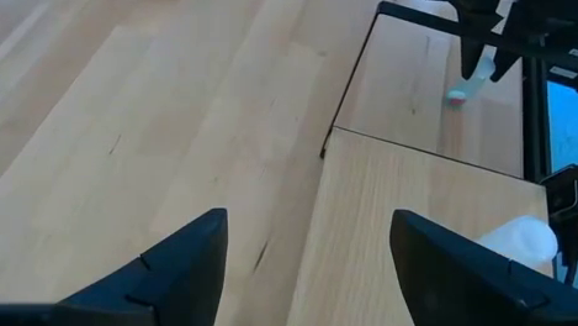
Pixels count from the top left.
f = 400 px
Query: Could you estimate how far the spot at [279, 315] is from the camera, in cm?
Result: I'd estimate 32.0 centimetres.
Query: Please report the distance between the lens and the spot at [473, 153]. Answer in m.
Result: Approximately 0.430 metres.
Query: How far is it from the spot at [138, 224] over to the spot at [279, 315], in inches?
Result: approx 5.6 inches
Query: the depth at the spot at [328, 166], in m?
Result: Roughly 0.342 metres.
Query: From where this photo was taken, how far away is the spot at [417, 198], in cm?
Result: Depth: 33.9 centimetres.
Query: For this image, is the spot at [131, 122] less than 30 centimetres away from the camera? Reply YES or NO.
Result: NO.
